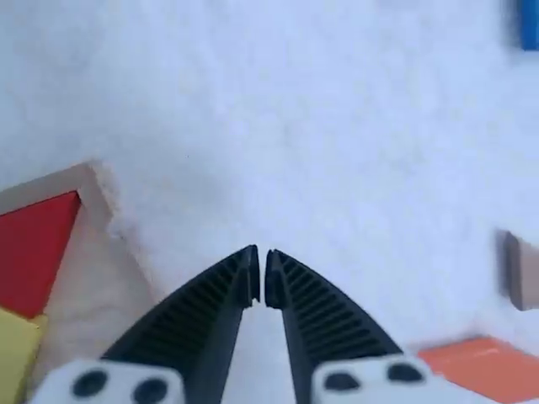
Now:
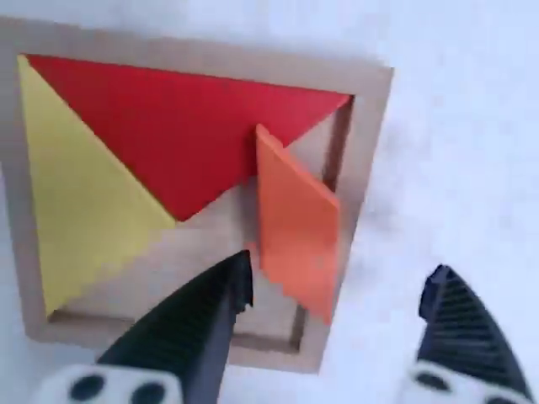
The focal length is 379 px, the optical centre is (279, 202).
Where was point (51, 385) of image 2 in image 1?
on the gripper
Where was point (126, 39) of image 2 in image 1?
out of view
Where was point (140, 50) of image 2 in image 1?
out of view
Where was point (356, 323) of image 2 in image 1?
hidden
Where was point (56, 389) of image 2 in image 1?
on the gripper
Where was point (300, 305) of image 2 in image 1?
hidden
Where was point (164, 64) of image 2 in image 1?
out of view
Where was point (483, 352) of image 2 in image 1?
on the gripper
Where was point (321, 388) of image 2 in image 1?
out of view
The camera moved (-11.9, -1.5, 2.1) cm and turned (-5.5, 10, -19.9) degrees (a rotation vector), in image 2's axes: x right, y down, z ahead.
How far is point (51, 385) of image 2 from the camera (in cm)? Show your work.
Match in image 1: it moves with the camera, so can't triangulate
Depth ≈ 7.0 cm
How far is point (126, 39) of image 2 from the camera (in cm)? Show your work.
Match in image 1: out of view, so can't triangulate
Depth ≈ 10.4 cm
